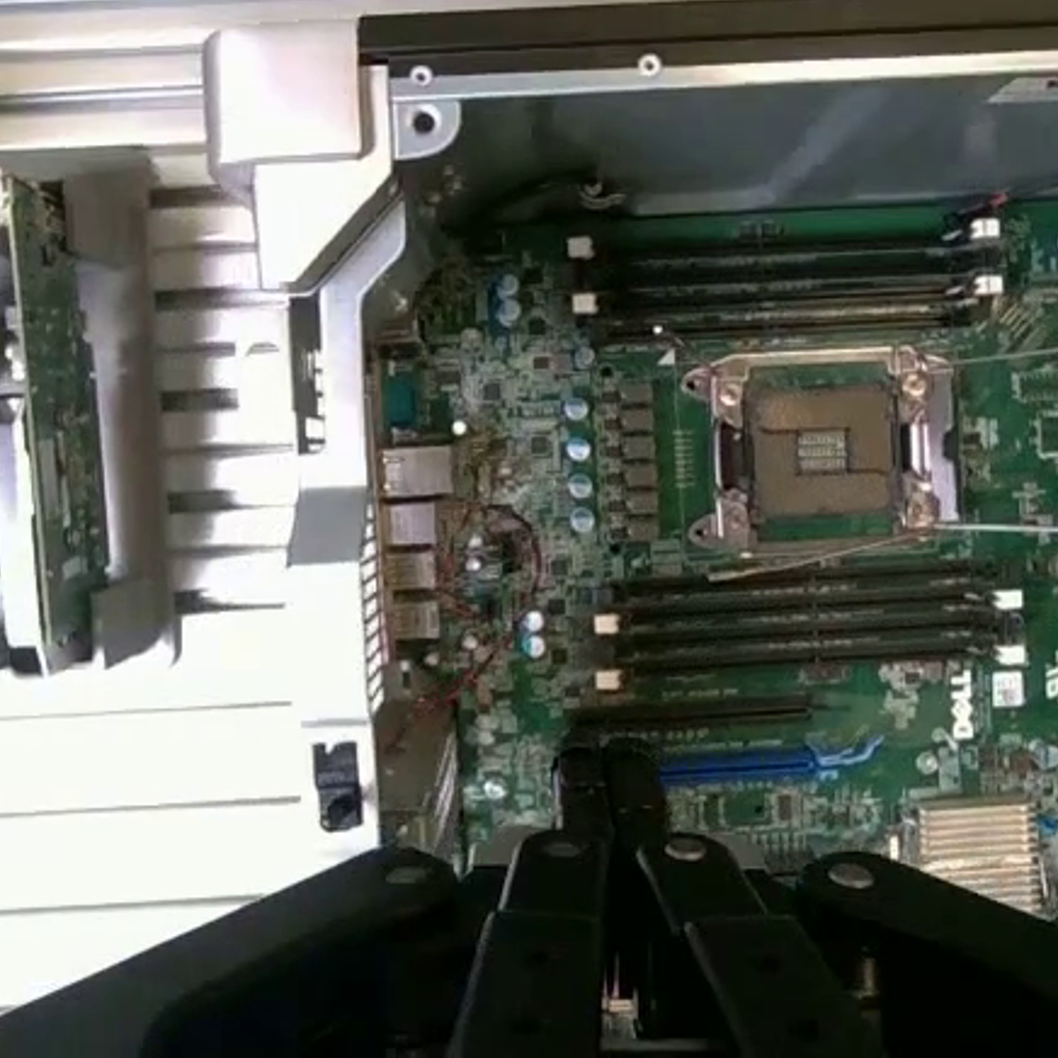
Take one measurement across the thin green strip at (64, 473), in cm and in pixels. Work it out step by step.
Physical span: about 16.2 cm
Endpoints: (39, 185), (81, 661)
Span in pixels = sqrt((81 - 39)^2 + (661 - 185)^2) = 478 px
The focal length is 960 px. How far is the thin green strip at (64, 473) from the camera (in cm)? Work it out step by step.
Depth = focal length * physical span / span in pixels = 960 * 16.2 / 478 = 32.5 cm
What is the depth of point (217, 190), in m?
0.38
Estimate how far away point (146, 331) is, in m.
0.37
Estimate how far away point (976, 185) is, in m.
0.34
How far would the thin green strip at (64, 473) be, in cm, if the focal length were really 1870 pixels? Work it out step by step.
Depth = focal length * physical span / span in pixels = 1870 * 16.2 / 478 = 63.4 cm
